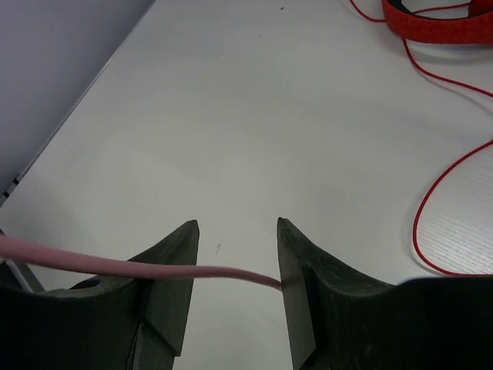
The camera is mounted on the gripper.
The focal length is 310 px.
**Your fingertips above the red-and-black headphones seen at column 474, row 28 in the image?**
no

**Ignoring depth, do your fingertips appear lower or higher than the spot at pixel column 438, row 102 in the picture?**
lower

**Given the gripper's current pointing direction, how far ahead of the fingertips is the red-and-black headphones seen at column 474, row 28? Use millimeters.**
214

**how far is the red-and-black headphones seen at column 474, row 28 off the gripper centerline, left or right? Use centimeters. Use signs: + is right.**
22.0

